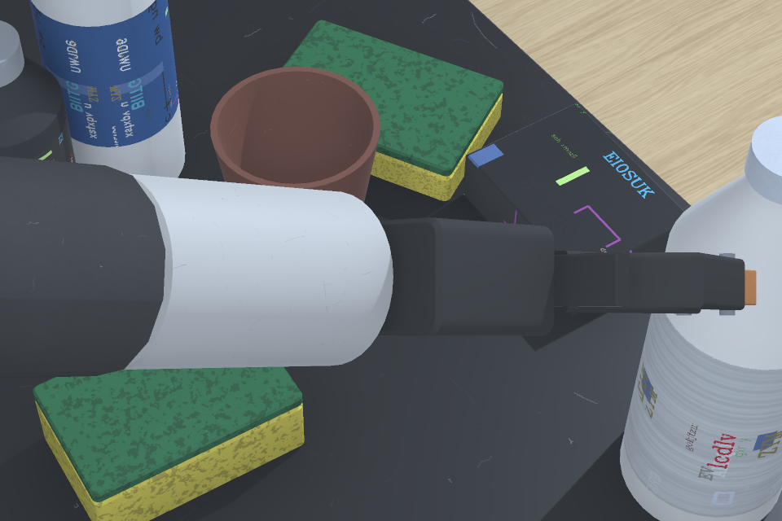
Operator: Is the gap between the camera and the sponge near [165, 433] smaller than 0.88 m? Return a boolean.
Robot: true
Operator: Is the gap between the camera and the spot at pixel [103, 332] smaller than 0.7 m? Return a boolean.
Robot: true
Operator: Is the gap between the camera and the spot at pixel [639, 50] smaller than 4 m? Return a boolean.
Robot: true
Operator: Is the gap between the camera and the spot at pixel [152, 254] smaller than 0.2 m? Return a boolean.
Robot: false
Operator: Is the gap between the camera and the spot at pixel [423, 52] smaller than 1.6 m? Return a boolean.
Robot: true
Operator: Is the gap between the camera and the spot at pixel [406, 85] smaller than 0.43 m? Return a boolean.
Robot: false
